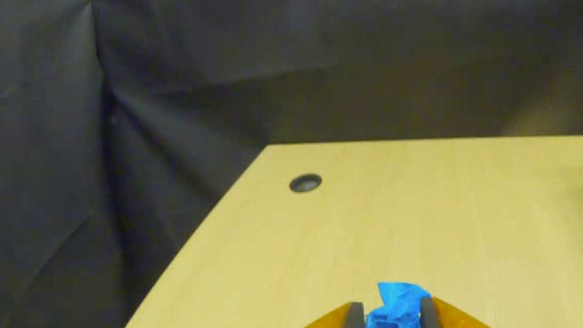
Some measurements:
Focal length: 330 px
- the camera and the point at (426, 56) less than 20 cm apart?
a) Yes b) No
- b
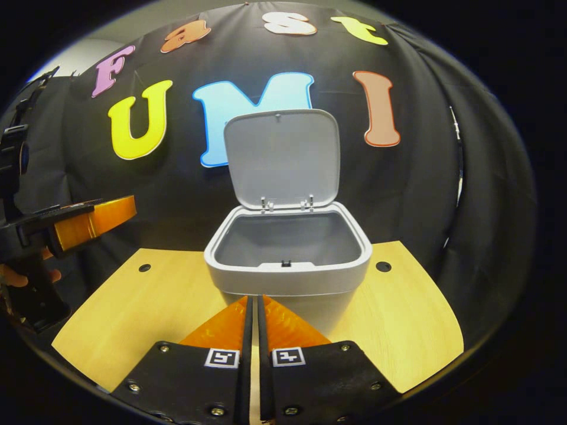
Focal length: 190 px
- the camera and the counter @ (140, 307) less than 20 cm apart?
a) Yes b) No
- b
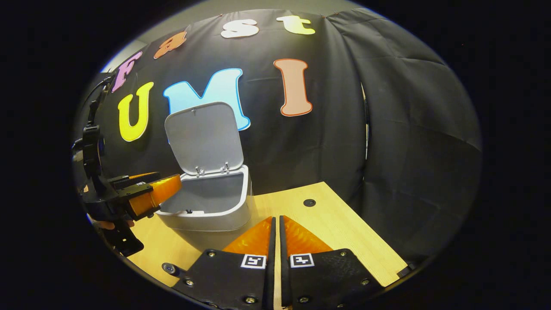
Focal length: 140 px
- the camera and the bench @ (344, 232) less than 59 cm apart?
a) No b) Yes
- b
